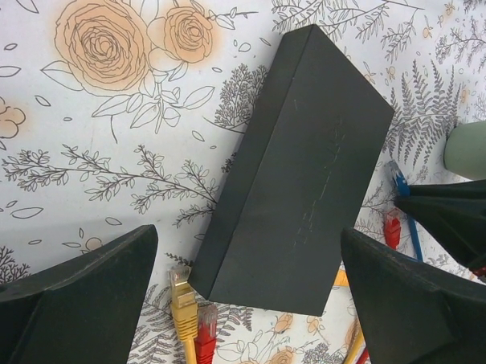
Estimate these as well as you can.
Which way must the box near (297, 184) move to reach the red plug near (207, 312), left or right?
Left
The yellow plug near (185, 307) stays put; if you carried the box near (297, 184) there, would you move it right or left across the image?
Left
Will the fingertips stop short of the box near (297, 184) if the gripper is pushed forward 6 centimetres?
No
Relative to where the box near (297, 184) is in the frame, is the red plug near (207, 312) up or down?
Down
Image-space vertical direction needed to move the box near (297, 184) onto the yellow plug near (185, 307): up or down?
Down
